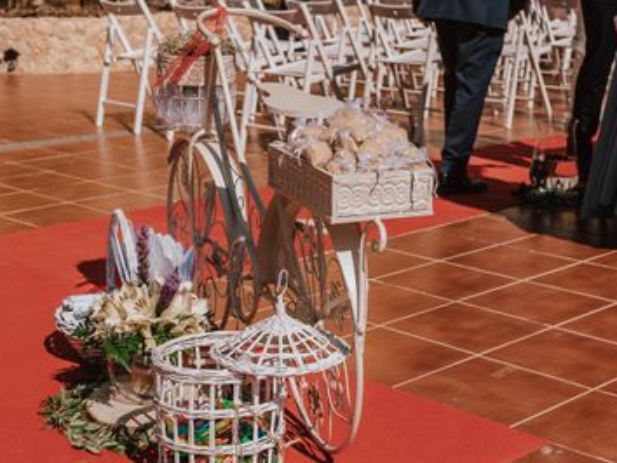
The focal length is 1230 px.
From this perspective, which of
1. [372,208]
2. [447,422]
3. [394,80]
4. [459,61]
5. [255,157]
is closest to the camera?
[372,208]

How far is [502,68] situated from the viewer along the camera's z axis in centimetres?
987

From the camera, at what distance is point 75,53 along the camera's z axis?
11793 mm

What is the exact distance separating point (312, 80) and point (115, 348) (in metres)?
5.20

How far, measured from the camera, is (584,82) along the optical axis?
580 centimetres

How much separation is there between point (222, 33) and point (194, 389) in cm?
122

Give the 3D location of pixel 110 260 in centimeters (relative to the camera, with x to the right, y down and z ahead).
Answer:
(-60, 9, 369)

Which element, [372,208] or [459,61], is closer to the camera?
[372,208]

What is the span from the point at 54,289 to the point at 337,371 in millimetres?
1742

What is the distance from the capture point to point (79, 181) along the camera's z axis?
652 centimetres

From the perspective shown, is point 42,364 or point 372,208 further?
point 42,364

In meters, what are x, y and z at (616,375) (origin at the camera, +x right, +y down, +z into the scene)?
(0.90, 0.42, 3.63)

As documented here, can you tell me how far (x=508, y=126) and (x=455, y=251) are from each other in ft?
11.6

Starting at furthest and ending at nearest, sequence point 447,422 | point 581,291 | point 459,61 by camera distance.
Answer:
point 459,61, point 581,291, point 447,422

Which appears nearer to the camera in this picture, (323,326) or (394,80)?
(323,326)

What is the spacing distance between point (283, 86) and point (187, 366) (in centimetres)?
89

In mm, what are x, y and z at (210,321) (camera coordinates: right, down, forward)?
(-281, 256, 3512)

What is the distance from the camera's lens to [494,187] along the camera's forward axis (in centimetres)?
636

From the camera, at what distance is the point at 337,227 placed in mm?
2839

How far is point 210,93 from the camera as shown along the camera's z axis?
135 inches

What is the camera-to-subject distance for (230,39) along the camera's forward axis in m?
3.62

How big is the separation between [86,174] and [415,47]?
10.2 ft

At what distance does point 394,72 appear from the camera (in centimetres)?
834
